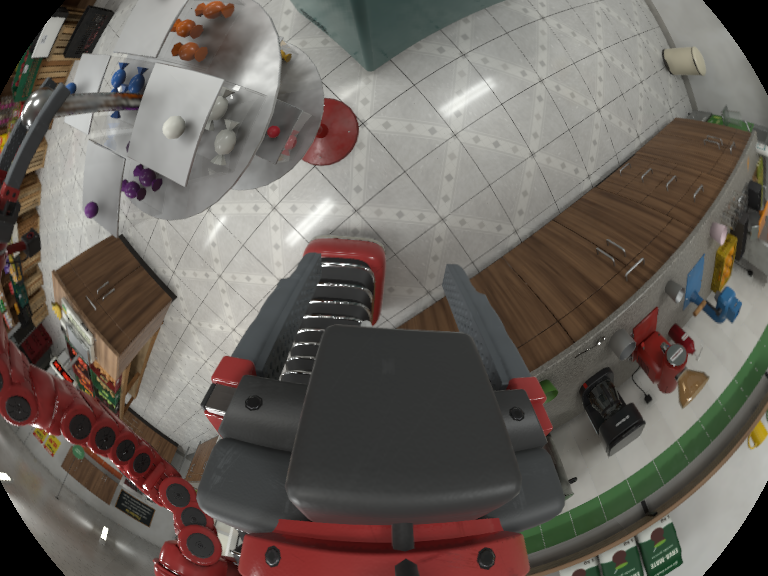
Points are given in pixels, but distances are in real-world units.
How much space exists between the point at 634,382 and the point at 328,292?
5.373 ft

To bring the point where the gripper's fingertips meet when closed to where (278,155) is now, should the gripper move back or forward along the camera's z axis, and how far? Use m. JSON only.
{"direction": "forward", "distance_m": 0.229}

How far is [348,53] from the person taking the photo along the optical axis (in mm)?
926

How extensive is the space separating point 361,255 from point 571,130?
1487mm

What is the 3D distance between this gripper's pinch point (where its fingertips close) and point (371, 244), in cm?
118.3

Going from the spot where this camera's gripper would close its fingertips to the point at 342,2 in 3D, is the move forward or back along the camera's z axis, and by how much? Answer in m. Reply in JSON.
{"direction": "forward", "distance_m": 0.216}

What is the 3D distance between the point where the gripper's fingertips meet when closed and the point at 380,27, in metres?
0.93

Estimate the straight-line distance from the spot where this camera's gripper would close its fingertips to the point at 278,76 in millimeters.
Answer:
280

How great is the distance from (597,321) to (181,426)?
5201 mm

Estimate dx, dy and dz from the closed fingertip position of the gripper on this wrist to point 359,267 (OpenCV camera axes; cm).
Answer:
(-11.8, -8.6, 107.1)

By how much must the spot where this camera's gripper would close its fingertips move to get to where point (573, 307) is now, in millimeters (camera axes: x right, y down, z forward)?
(752, 90, 666)

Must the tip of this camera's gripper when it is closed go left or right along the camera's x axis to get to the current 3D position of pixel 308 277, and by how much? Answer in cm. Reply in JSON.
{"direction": "left", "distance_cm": 4.0}

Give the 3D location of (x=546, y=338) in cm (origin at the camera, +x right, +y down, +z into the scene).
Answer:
(62.3, 19.4, 84.6)

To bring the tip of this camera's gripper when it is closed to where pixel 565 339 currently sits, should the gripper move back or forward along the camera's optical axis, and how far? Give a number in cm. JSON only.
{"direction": "forward", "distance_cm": 61.0}

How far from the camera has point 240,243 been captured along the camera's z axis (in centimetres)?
145.1

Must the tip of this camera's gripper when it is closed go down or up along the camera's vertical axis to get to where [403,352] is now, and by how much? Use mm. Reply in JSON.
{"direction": "down", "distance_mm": 24}

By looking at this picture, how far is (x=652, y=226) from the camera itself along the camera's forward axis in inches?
27.07

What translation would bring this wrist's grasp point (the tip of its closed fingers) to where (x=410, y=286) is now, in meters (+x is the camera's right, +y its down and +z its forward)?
(0.166, 0.003, 1.441)

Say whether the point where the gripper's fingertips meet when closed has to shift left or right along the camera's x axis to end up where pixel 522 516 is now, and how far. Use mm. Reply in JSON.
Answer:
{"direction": "right", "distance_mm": 28}

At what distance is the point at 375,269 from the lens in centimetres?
128.7
